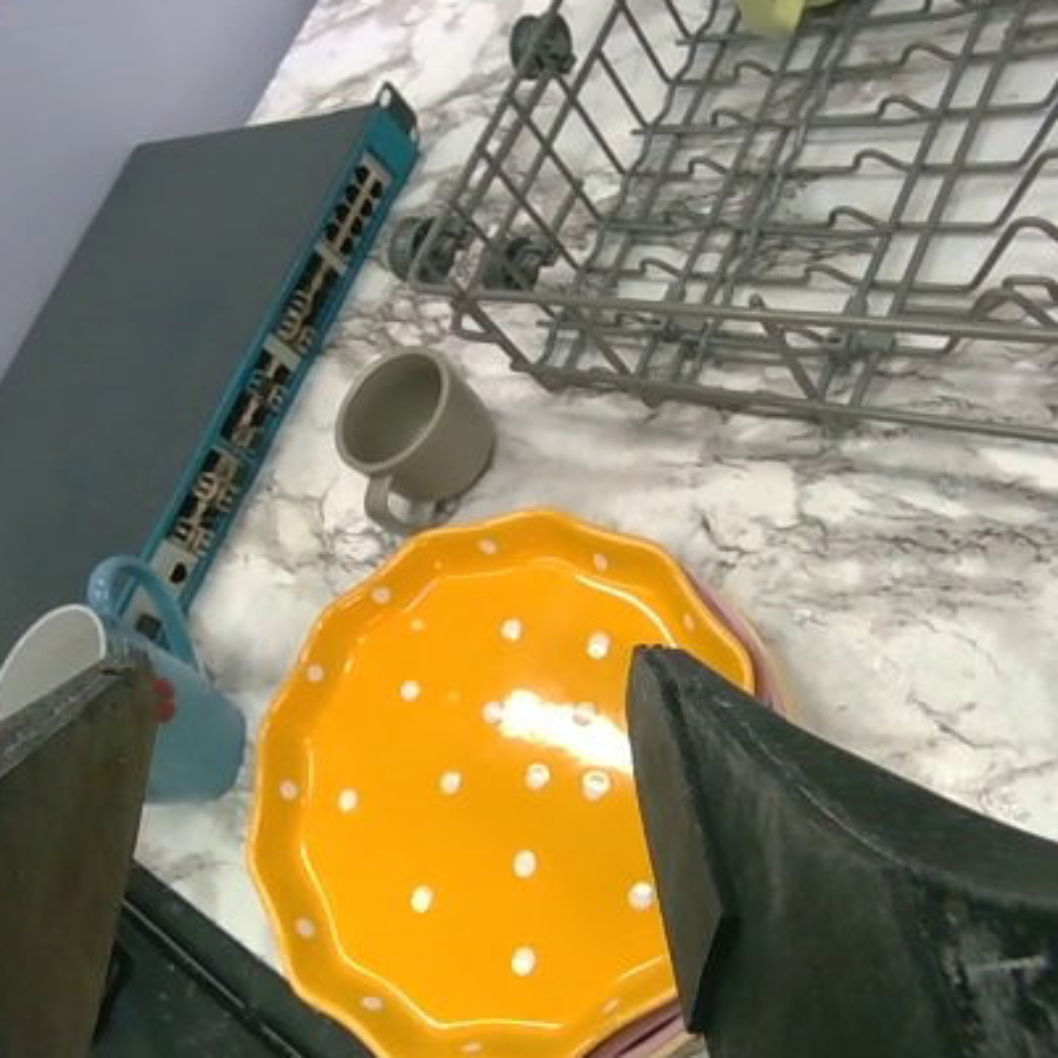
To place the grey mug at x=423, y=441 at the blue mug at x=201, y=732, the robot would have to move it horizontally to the left in the image.
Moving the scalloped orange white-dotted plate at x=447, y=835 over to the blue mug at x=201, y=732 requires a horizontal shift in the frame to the left.
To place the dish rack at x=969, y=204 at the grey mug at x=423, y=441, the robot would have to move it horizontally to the left in the image.
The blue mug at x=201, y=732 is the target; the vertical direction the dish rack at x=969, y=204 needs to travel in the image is down.
